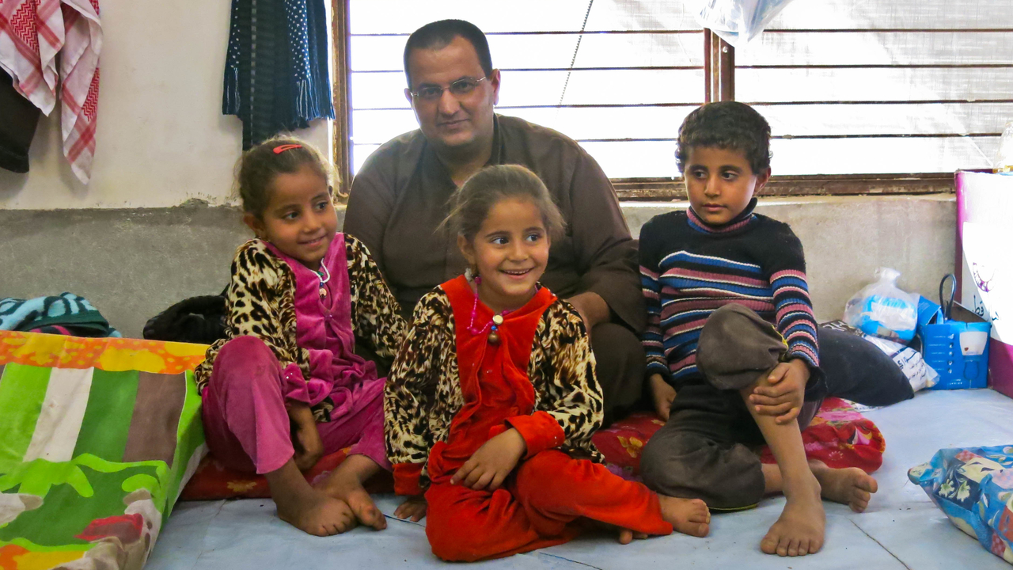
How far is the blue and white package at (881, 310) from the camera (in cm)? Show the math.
Edges: (846, 302), (917, 322)
Real size ≈ 26.8 cm
Apparent size = √((917 - 846)² + (322 - 302)²) = 74 px
Focal length ≈ 830 px
Distance = focal length · real size / apparent size = 830 · 26.8 / 74 = 300.6 cm
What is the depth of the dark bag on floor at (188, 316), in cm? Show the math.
Edges: (143, 328), (224, 327)
Real size ≈ 25.4 cm
Apparent size = √((224 - 143)² + (328 - 327)²) = 81 px
Distance = focal length · real size / apparent size = 830 · 25.4 / 81 = 260.3 cm
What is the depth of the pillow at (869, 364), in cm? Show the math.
Edges: (819, 366), (911, 386)
Real size ≈ 23.2 cm
Apparent size = √((911 - 819)² + (386 - 366)²) = 94 px
Distance = focal length · real size / apparent size = 830 · 23.2 / 94 = 204.9 cm
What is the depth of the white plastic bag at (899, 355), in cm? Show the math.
Edges: (868, 335), (919, 390)
Real size ≈ 26.0 cm
Apparent size = √((919 - 868)² + (390 - 335)²) = 75 px
Distance = focal length · real size / apparent size = 830 · 26.0 / 75 = 287.7 cm
